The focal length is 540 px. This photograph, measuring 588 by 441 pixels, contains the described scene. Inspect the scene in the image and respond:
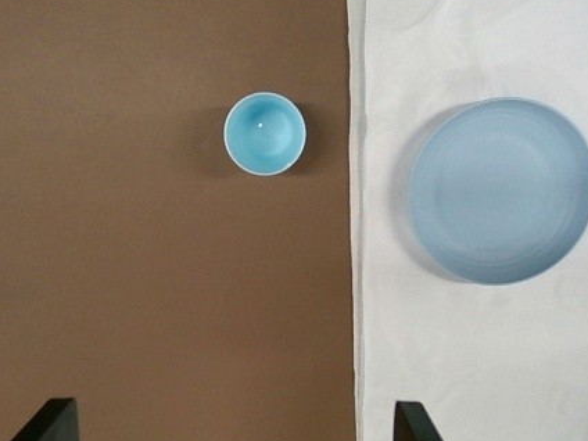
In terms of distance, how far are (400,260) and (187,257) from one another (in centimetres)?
23.7

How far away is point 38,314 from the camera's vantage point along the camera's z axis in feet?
1.97

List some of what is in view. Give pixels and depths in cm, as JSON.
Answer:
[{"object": "blue cup", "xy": [265, 135], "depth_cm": 57.6}]

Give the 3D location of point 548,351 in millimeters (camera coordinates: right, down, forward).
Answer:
(292, 151, 626)

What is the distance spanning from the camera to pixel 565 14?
56.9 cm

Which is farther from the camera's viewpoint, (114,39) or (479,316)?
(479,316)

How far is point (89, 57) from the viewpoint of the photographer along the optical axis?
56.2 cm

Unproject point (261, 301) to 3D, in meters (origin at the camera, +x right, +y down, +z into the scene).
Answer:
(-0.037, 0.092, 0.607)

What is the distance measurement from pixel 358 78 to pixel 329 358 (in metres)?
0.31

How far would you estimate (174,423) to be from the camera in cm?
62.5

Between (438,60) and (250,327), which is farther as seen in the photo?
(250,327)

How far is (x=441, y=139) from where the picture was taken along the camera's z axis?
22.84 inches

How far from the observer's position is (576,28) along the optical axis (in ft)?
1.87

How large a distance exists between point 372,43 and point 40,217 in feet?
1.33

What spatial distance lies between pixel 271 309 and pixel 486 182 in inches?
10.79

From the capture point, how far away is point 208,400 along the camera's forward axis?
62.3 cm

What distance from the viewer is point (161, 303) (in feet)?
1.98
